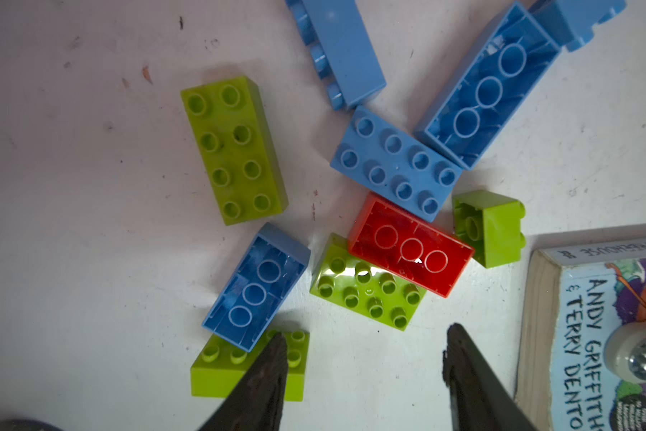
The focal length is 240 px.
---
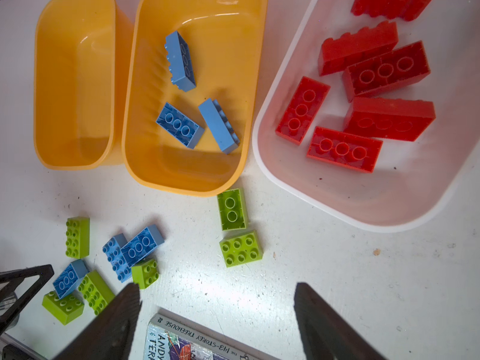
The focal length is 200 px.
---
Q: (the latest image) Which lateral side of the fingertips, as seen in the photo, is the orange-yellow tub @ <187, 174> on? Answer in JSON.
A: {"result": "left"}
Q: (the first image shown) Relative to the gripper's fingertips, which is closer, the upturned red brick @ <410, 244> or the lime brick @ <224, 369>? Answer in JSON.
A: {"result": "upturned red brick"}
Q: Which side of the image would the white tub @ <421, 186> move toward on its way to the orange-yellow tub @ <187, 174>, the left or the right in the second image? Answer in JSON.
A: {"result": "left"}
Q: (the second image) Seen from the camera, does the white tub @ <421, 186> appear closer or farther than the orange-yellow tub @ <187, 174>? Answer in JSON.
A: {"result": "closer"}
